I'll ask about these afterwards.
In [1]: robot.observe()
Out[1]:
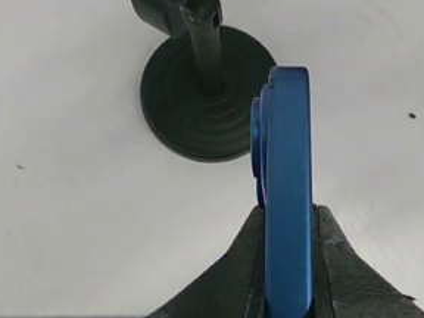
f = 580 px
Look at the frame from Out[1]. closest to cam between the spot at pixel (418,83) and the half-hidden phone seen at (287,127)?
the half-hidden phone seen at (287,127)
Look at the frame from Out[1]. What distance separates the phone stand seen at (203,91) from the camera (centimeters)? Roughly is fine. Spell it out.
forty-five centimetres
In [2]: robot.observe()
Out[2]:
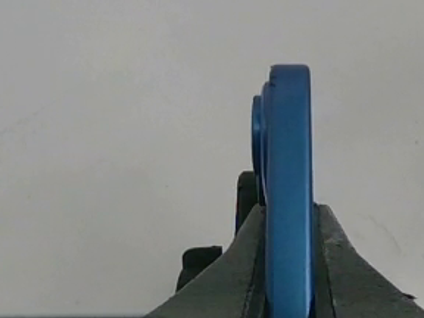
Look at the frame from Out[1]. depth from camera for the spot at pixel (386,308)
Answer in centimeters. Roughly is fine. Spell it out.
eight centimetres
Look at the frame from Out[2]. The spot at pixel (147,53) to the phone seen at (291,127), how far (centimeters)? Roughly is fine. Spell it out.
thirty-seven centimetres
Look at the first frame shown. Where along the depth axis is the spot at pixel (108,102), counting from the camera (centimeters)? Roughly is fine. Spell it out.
forty-seven centimetres
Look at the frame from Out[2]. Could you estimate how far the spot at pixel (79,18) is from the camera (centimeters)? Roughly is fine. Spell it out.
forty-eight centimetres
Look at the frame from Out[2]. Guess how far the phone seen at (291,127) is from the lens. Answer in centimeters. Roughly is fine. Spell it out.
ten centimetres
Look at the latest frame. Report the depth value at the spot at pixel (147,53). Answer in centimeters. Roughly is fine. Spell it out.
forty-six centimetres
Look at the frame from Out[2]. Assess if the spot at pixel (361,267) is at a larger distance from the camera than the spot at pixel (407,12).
no
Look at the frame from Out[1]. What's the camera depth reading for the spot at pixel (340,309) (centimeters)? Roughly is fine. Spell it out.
eight centimetres
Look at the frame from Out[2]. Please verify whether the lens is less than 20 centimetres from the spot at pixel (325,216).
yes
